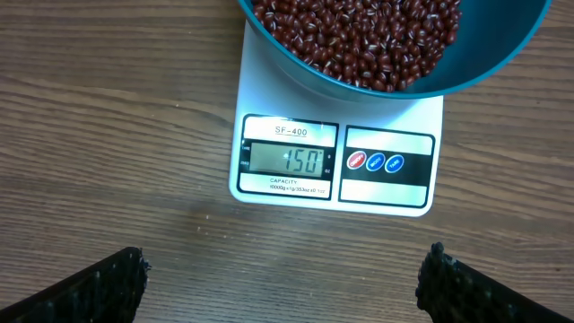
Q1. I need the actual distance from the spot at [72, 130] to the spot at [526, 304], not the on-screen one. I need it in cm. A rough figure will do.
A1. About 27 cm

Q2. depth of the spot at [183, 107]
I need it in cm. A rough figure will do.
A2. About 22 cm

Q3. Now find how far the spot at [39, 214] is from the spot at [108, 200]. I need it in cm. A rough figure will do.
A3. About 5 cm

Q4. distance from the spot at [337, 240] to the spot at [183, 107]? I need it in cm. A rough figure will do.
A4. About 16 cm

